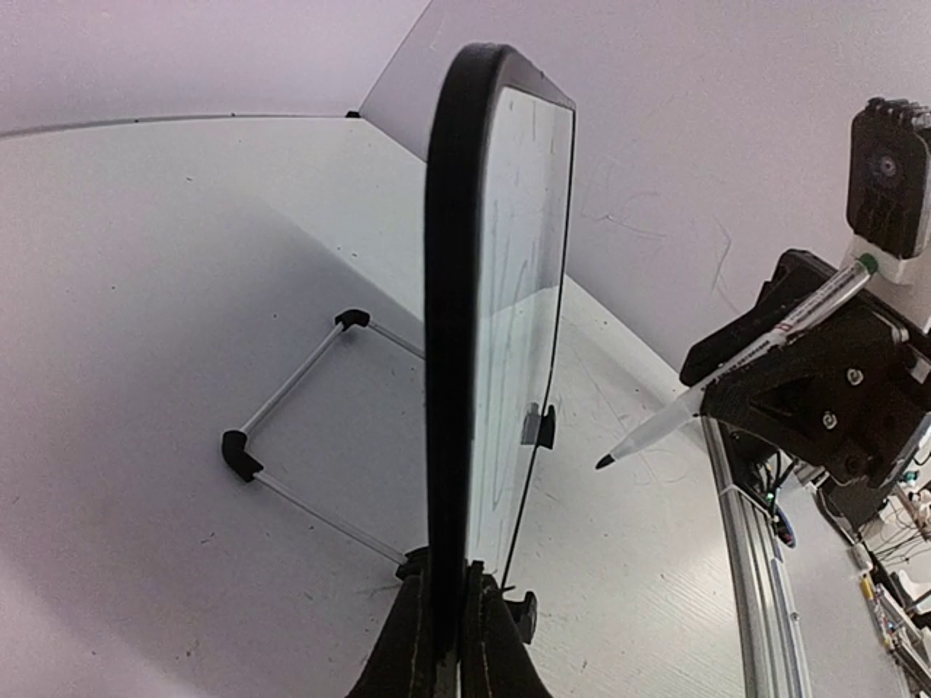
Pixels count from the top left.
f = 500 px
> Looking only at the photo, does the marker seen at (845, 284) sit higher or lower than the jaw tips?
Higher.
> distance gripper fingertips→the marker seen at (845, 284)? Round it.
17 cm.
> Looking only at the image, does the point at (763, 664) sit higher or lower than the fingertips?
Lower.
